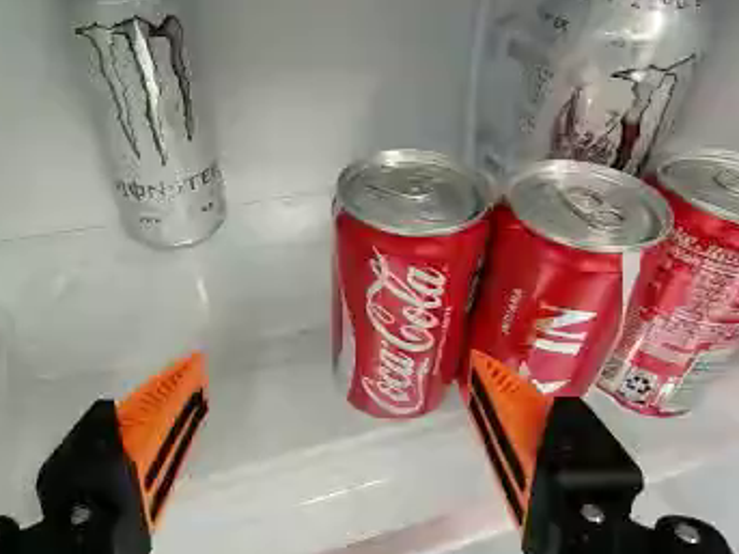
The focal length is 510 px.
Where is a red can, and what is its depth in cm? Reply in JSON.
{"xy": [403, 311], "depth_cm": 18.5}
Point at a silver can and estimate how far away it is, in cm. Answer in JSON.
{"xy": [628, 82], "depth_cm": 19.8}
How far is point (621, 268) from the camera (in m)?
0.16
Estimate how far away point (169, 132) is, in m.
0.28
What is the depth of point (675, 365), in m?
0.20
